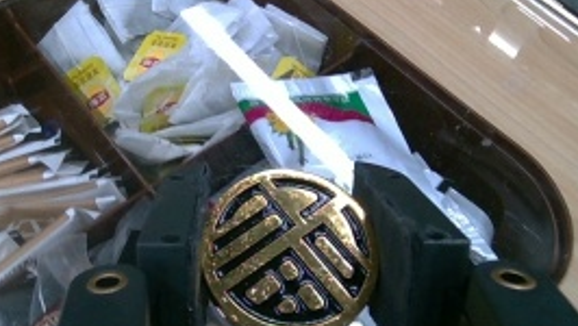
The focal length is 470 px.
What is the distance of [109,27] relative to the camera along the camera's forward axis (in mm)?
240

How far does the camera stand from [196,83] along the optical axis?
0.219 m

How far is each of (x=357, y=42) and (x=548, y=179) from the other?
0.102m

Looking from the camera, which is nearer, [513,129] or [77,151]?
[77,151]

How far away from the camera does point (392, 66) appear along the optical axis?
0.228 meters

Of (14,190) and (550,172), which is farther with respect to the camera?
(550,172)

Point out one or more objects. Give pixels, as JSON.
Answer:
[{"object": "clear lid", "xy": [476, 27]}]

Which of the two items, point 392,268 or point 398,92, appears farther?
point 398,92

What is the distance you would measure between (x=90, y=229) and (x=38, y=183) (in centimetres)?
3.4

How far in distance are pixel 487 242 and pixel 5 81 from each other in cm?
25.4

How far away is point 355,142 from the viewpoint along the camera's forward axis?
0.203 metres

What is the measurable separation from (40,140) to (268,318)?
17.4 cm

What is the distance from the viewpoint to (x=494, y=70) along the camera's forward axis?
31.9 centimetres

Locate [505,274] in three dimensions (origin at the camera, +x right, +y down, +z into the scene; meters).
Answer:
(0.032, 0.017, 0.073)

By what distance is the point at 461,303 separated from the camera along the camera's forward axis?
0.253 ft

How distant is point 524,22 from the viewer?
1.133 feet

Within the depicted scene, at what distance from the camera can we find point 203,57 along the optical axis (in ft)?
0.721

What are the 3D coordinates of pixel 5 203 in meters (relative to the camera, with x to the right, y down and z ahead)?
(-0.111, 0.016, 0.173)
